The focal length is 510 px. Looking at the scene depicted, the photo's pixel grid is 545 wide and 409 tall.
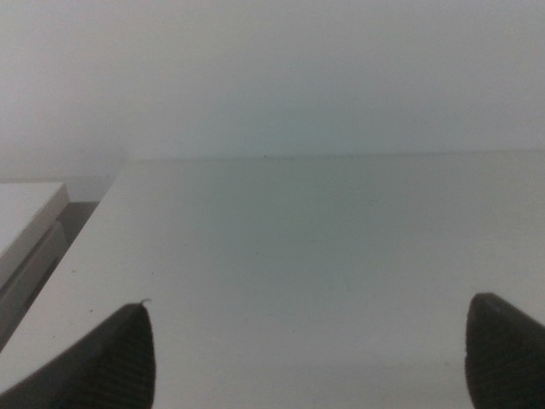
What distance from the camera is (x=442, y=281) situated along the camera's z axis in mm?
404

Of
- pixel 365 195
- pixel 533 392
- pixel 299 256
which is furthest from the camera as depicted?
pixel 365 195

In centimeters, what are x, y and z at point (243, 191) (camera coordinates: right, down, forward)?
(-3.1, -1.4, 56.1)

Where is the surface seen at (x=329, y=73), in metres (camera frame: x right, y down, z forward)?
(0.065, -0.148, 0.577)

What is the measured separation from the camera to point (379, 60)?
56.7cm

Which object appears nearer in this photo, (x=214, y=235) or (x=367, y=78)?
(x=214, y=235)

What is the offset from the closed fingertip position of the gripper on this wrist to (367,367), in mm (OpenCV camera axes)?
(52, 77, 215)

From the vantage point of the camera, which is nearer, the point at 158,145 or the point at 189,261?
the point at 189,261

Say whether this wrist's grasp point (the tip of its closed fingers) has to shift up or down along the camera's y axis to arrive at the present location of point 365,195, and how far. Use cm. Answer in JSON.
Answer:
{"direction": "up", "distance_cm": 3.8}

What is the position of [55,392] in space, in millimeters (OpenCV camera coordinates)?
(-34, 29, 82)

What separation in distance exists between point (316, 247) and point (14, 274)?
0.937 ft

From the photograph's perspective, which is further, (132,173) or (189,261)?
(132,173)

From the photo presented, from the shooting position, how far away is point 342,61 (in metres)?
0.57

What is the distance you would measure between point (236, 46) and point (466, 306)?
365mm

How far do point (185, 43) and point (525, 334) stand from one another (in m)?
0.54

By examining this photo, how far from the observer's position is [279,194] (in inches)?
21.70

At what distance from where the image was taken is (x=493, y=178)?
0.56 m

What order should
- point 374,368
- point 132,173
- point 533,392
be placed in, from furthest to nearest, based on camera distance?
point 132,173 > point 374,368 > point 533,392

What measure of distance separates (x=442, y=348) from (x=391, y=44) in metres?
0.35

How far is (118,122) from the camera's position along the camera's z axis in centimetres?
62.3

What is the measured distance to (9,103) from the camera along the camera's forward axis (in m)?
0.62

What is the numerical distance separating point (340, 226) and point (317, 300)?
11.2cm

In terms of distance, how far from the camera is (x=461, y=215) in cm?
49.1

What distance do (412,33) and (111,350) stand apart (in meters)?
0.53

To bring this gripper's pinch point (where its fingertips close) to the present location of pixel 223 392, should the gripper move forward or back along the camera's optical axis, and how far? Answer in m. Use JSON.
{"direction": "forward", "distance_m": 0.205}

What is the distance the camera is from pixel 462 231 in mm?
467

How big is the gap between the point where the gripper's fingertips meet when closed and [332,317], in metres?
0.27
